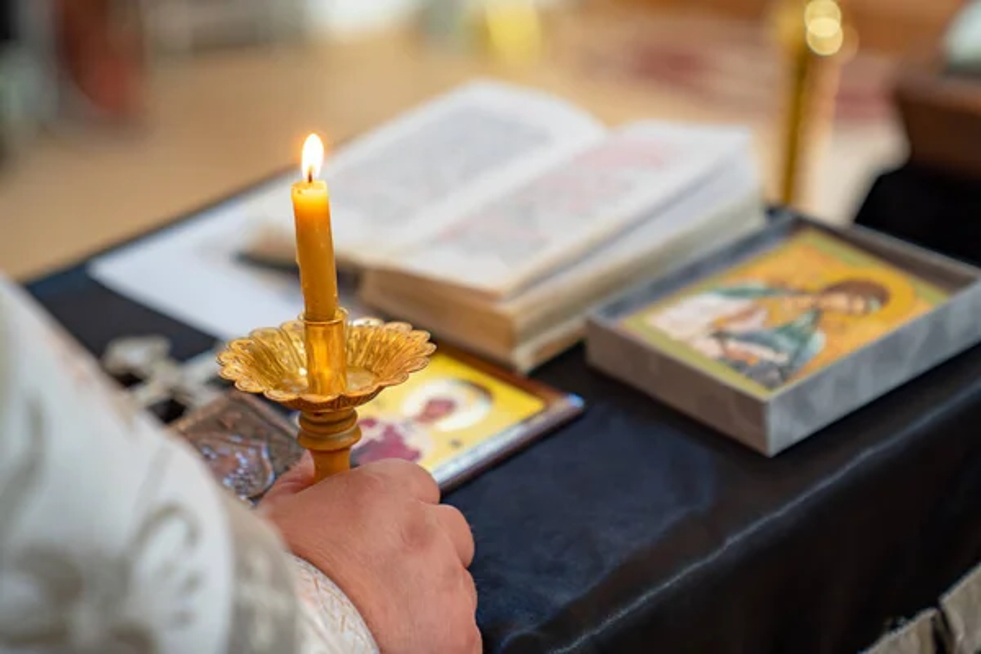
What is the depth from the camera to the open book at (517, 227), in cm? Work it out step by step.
Edge pixels: (332, 220), (762, 220)
Real size across the line of sight ≈ 33.4 cm
Size in the image = 762 − 332 = 430 px
Focal length ≈ 1300 px
Depth = focal length × real size / size in the image = 1300 × 33.4 / 430 = 101.0 cm
